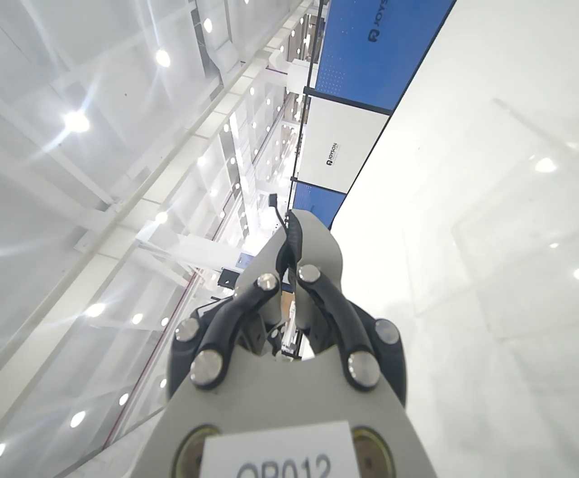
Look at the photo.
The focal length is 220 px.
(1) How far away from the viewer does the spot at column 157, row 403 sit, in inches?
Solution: 249.7
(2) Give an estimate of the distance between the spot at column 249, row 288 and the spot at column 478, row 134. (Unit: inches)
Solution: 9.2
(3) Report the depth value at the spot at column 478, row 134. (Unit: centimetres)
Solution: 18.3
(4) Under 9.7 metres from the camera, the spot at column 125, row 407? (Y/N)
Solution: Y.
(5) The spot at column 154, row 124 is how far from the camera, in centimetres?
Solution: 512.2
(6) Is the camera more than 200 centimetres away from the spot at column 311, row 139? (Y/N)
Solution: Y.
